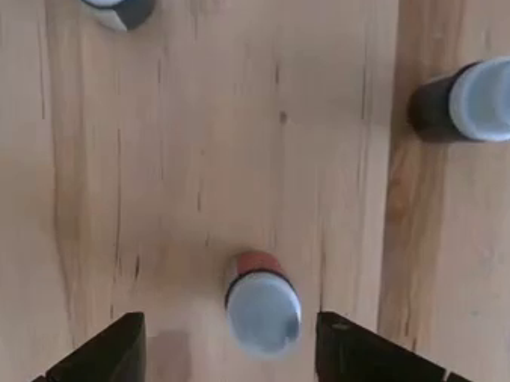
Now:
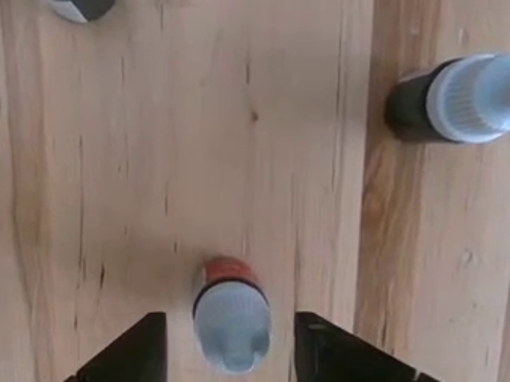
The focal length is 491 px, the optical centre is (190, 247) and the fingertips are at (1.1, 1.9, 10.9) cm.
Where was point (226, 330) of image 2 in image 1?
[257, 317]
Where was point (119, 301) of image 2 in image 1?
[154, 290]
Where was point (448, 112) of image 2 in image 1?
[470, 112]
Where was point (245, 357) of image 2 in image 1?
[275, 343]
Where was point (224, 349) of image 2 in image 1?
[254, 336]
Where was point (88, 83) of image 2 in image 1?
[127, 88]
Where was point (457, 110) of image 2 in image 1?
[479, 111]
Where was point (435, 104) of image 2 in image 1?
[457, 105]
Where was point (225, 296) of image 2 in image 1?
[256, 286]
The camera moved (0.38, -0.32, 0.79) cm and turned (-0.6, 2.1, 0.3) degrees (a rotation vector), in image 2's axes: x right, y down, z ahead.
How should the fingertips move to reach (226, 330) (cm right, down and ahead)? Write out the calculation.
Same point in image 1: (257, 317)
Lens distortion: small
Without the rotation = (257, 317) rotated by (0.6, -2.1, -0.3) degrees = (239, 311)
Disparity in y = 311 - 330 = -19 px
Pixels from centre = 311 - 247 = 64 px
Depth = (focal length × move down - pixels from centre × move ahead) / disparity = (491 × (-0.32) - 64 × 0.79) / (-19) = (-157.12 - 50.56) / (-19) = -207.68 / (-19) = 10.9 cm
Right of the camera = (x - centre x) × depth / focal length = (226 - 190) × 10.9 / 491 = 0.8 cm
Down from the camera = (y - centre y) × depth / focal length = (330 - 247) × 10.9 / 491 = 1.8 cm
From the fingertips = (right, down, depth) - fingertips = (0.8, 1.8, 10.9) - (1.1, 1.9, 10.9) = (-0.3, -0.1, 0.0) cm
Would the fingertips close on that exact spot? yes
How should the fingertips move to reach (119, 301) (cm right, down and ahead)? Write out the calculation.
Same point in image 1: (154, 290)
Lens distortion: small
Without the rotation = (154, 290) rotated by (0.6, -2.1, -0.3) degrees = (136, 285)
Disparity in x = 136 - 119 = 17 px
Pixels from centre = 136 - 190 = -54 px
Depth = (focal length × move right - pixels from centre × move ahead) / disparity = (491 × 0.38 - (-54) × 0.79) / 17 = (186.58 - (-42.66)) / 17 = 229.24 / 17 = 13.5 cm
Right of the camera = (x - centre x) × depth / focal length = (119 - 190) × 13.5 / 491 = -2.0 cm
Down from the camera = (y - centre y) × depth / focal length = (301 - 247) × 13.5 / 491 = 1.5 cm
From the fingertips = (right, down, depth) - fingertips = (-2.0, 1.5, 13.5) - (1.1, 1.9, 10.9) = (-3.1, -0.4, 2.6) cm
Would the fingertips close on that exact spot? no
